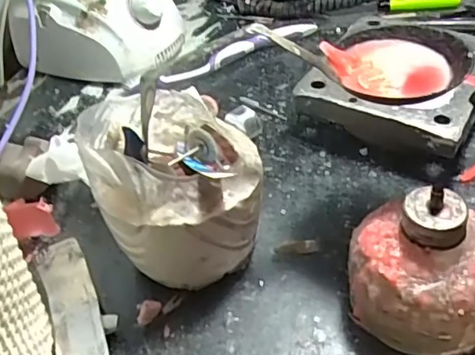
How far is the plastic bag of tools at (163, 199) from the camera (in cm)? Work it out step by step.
Endpoints: (168, 90), (170, 288)
Real size ≈ 10.9 cm
Size in the image = sqrt((170 - 168)^2 + (288 - 90)^2) = 198 px
Focal length ≈ 560 px
Distance from the camera = focal length * real size / size in the image = 560 * 10.9 / 198 = 30.8 cm
